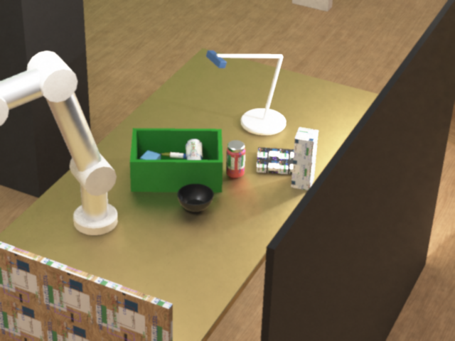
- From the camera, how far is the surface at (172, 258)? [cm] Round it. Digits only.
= 315
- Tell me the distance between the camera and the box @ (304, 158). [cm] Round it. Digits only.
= 339
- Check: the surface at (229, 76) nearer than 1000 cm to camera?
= Yep.
